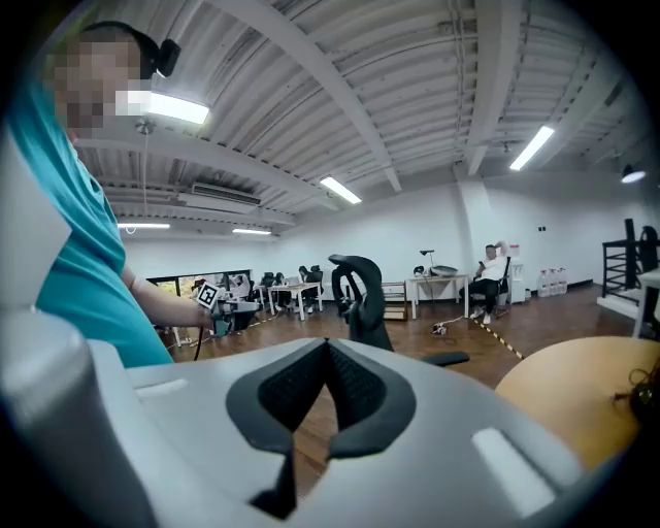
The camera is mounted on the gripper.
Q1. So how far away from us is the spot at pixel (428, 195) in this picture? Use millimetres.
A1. 2864

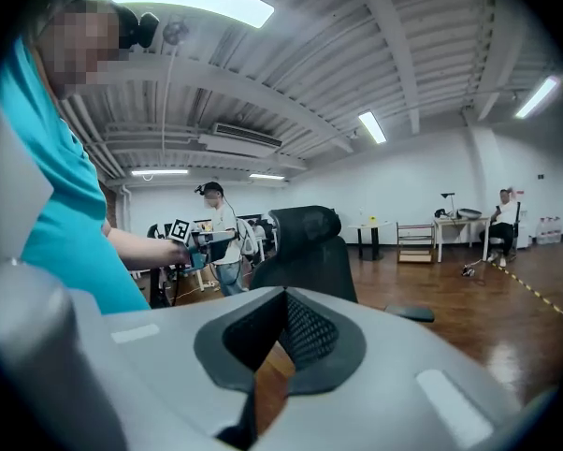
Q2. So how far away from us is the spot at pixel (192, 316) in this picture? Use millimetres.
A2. 64

